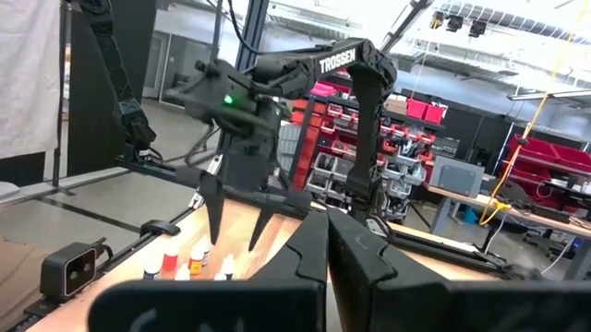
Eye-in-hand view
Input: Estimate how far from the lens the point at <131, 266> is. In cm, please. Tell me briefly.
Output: The camera sees the point at <131, 266> at a depth of 41.8 cm.
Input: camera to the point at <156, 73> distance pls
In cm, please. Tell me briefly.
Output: Seen from the camera, the point at <156, 73> lies at a depth of 437.4 cm.
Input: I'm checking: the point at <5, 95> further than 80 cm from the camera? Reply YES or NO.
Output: YES.
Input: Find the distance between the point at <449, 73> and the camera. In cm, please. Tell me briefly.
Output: The range from the camera to the point at <449, 73> is 446.3 cm.
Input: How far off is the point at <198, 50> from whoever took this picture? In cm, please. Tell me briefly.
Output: The point at <198, 50> has a depth from the camera of 433.6 cm.
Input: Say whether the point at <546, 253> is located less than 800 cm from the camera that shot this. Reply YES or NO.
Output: YES.
